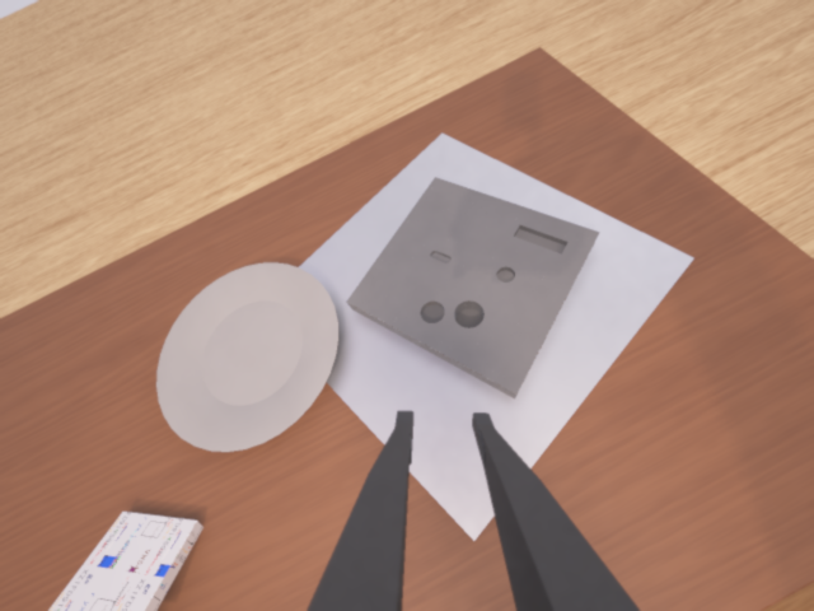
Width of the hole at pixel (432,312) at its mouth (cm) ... 2.4
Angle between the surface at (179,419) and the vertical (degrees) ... 78
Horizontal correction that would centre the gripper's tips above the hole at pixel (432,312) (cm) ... 12.3
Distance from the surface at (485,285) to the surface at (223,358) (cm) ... 29.6
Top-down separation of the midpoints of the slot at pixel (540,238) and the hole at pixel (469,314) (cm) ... 10.9
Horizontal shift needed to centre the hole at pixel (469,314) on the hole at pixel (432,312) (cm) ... 3.6
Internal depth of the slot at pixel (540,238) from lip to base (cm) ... 0.8
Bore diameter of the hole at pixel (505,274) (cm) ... 1.8
